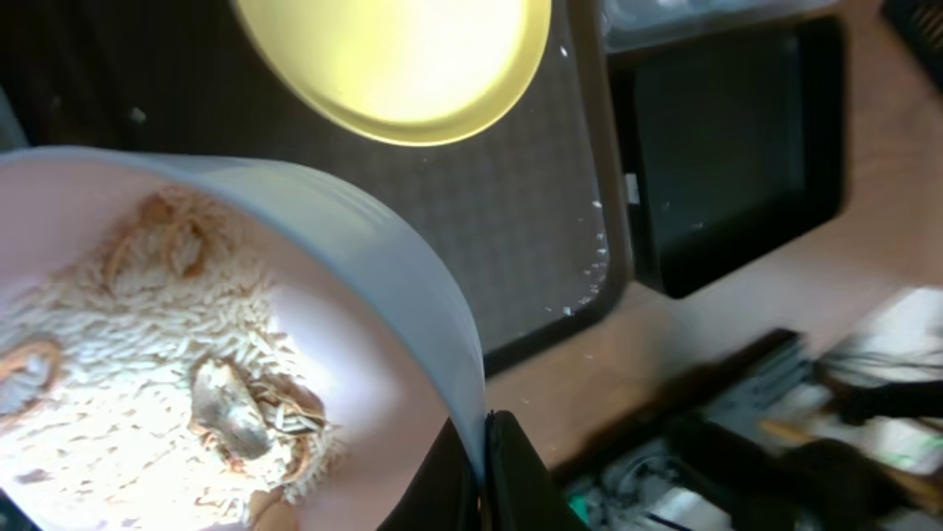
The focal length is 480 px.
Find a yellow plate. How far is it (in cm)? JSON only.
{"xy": [414, 68], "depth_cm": 28.0}
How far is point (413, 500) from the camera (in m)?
0.06
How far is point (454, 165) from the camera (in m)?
0.30
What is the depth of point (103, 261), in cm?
11.2
